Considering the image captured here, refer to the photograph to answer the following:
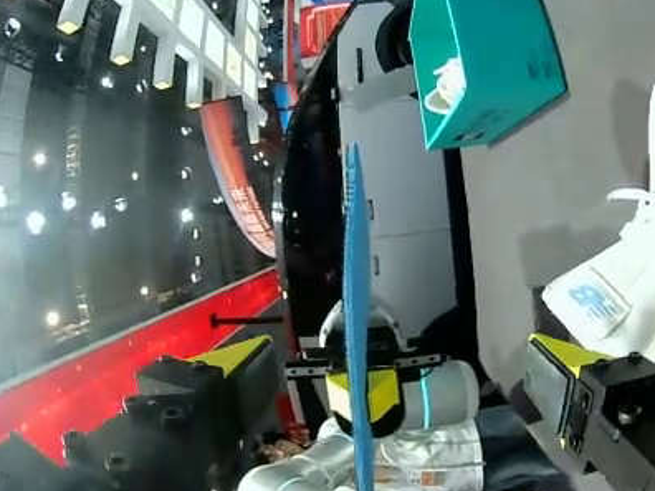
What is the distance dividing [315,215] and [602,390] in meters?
2.70

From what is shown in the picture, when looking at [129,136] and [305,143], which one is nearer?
[305,143]

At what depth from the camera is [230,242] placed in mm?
6785

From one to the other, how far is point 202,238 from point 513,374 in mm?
6670

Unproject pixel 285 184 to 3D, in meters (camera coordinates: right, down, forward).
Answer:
(-0.338, -0.472, 2.714)

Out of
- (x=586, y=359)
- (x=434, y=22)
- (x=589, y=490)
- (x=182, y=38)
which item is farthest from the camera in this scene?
(x=182, y=38)

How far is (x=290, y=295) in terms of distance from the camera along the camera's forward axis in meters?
2.80

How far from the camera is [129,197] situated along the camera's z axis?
5.06 m

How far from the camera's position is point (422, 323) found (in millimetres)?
2628

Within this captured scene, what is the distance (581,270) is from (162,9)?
24.275 feet

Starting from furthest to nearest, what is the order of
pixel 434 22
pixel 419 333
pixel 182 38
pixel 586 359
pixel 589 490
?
pixel 182 38 > pixel 419 333 > pixel 434 22 > pixel 589 490 > pixel 586 359

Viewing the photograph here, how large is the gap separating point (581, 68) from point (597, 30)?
0.06m

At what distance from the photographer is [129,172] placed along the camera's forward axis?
5.04 meters

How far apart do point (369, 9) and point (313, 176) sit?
1.55m

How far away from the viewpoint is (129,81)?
15.860 feet

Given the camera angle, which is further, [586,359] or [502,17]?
[502,17]

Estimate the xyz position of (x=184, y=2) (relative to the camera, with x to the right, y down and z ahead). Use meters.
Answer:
(-3.264, -4.778, 5.529)

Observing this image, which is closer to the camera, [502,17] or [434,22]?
[502,17]

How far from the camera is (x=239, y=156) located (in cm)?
610.8

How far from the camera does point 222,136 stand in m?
6.13

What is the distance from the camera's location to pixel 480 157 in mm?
754

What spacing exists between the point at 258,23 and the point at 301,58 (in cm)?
205.1

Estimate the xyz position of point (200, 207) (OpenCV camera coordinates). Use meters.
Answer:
(-2.534, -0.701, 6.629)
